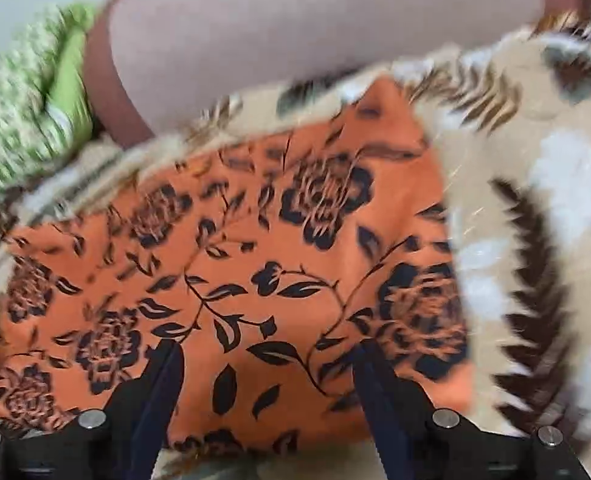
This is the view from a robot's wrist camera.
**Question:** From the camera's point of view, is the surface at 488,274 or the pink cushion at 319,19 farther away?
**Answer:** Looks like the pink cushion at 319,19.

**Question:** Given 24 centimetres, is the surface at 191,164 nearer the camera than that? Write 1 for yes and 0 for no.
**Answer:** 0

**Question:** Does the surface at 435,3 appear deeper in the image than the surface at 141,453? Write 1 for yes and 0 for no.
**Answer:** 1

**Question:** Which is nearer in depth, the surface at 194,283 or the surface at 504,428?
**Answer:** Closer: the surface at 504,428

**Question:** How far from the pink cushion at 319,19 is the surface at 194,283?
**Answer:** They're about 36.3 centimetres apart.

